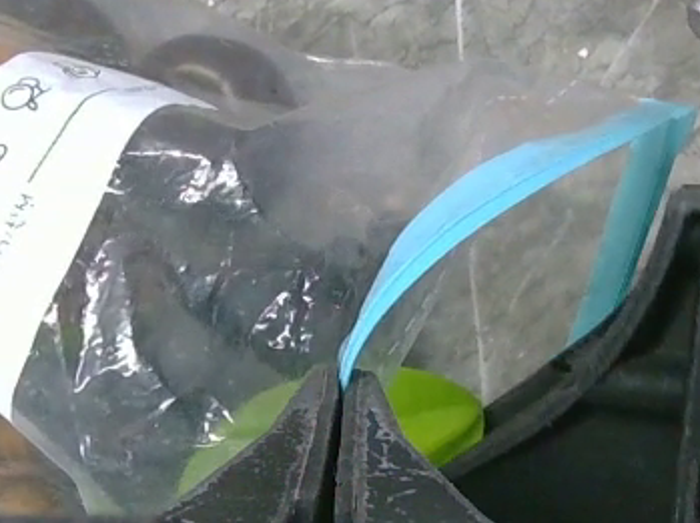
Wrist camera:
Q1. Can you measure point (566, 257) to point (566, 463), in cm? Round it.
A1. 14 cm

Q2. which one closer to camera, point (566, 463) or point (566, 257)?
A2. point (566, 463)

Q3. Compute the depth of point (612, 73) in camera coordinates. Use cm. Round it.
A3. 31 cm

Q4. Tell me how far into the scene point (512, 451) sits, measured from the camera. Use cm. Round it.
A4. 17 cm

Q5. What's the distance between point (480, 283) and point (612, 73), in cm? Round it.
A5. 10 cm

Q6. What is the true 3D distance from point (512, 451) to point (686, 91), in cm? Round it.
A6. 20 cm

